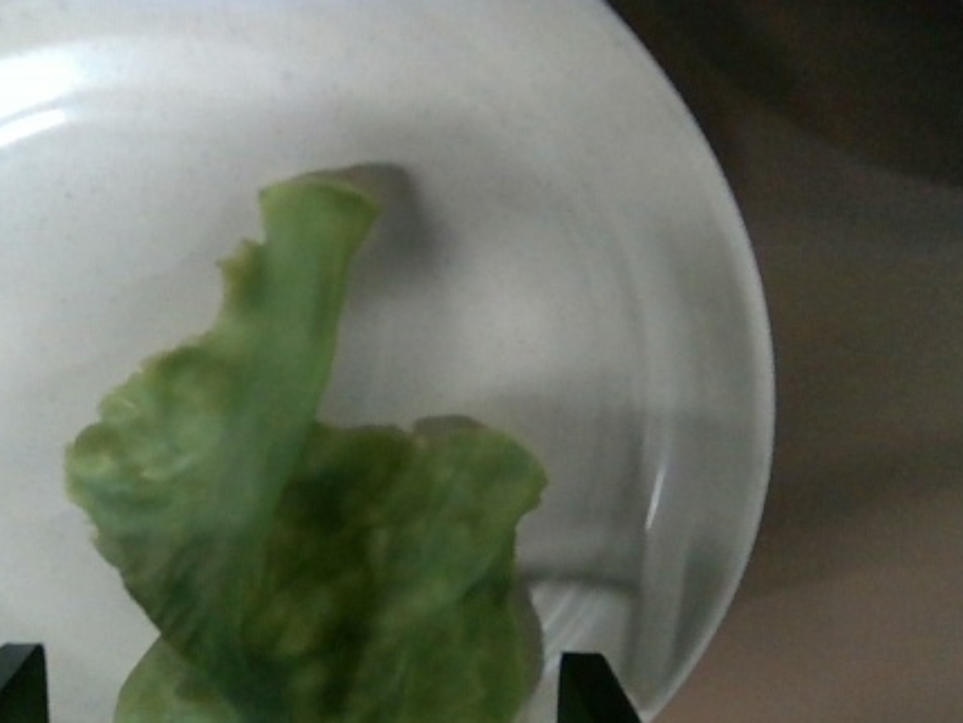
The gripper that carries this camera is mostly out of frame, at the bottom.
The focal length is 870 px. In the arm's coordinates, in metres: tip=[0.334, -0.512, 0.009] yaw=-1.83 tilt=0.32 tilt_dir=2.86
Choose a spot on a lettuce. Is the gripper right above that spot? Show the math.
Lettuce: at (319, 708)
Where the gripper would land: (304, 693)
Error right in the picture ~ 0.004 m
Error up in the picture ~ 0.018 m
Picture right, in the arm's axes = (cos(yaw), sin(yaw)) = (cos(-1.83), sin(-1.83)) = (-0.256, -0.967)
Picture up, in the arm's axes = (-sin(yaw), cos(yaw)) = (0.967, -0.256)
Move = error right * picture right + error up * picture up = 0.004 * (-0.256, -0.967) + 0.018 * (0.967, -0.256) = (0.016, -0.008) m
Target = tip + move = (0.334, -0.512) + (0.016, -0.008) = (0.350, -0.520) m
Length of the move = sqrt(0.016**2 + (-0.008)**2) = 0.018 m
Lined up (within 0.02 m)? 0.018 < 0.02, so yes
